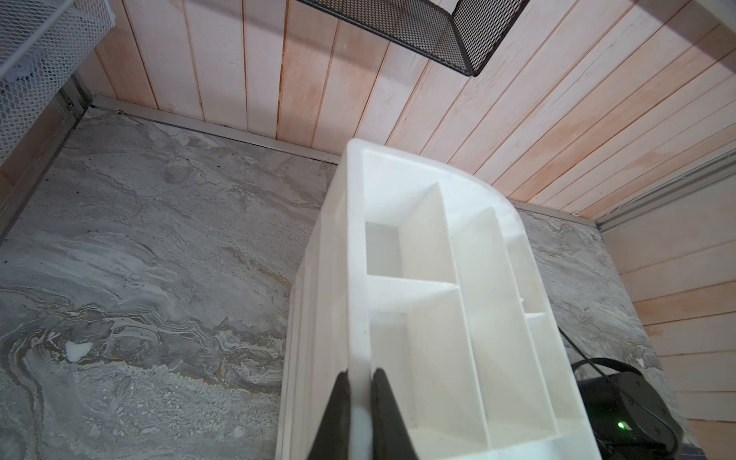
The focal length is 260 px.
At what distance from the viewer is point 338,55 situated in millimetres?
367

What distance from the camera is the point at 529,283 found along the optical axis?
0.649 ft

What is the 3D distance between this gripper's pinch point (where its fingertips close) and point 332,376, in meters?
0.02

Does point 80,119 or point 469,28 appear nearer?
point 469,28

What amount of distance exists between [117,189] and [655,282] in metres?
1.07

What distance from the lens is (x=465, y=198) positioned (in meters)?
0.20

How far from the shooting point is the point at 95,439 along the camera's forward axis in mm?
235

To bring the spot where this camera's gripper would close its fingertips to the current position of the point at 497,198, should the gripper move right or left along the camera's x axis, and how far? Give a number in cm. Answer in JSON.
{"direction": "right", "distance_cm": 11.0}

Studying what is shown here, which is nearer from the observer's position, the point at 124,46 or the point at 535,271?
the point at 535,271

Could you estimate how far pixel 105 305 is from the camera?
0.28 metres

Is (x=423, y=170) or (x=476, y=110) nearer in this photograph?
(x=423, y=170)

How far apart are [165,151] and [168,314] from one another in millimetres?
222

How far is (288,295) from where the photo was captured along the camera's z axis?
346 millimetres

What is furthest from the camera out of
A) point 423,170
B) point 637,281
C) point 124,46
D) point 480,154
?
point 637,281

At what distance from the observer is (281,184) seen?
0.41 metres

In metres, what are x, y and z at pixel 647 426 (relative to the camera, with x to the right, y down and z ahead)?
(0.261, 0.163, 0.234)

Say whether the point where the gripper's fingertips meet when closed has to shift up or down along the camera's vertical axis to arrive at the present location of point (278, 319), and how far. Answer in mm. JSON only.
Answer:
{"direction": "down", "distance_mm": 50}

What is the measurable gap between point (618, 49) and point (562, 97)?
76mm

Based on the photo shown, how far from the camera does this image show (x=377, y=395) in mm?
79

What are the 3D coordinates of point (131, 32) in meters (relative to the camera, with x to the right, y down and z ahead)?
(-0.299, -0.248, 0.334)

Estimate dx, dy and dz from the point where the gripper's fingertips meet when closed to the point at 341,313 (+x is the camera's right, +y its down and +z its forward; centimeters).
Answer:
(-0.8, -2.0, 1.1)

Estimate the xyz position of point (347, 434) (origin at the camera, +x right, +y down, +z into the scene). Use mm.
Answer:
(-4, 49, 68)

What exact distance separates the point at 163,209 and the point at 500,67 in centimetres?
51.5

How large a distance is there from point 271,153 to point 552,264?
606 millimetres

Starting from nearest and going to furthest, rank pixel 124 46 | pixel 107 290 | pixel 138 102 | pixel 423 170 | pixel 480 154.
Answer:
pixel 423 170, pixel 107 290, pixel 124 46, pixel 138 102, pixel 480 154

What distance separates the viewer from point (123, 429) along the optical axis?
243mm

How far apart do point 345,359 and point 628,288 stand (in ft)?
2.96
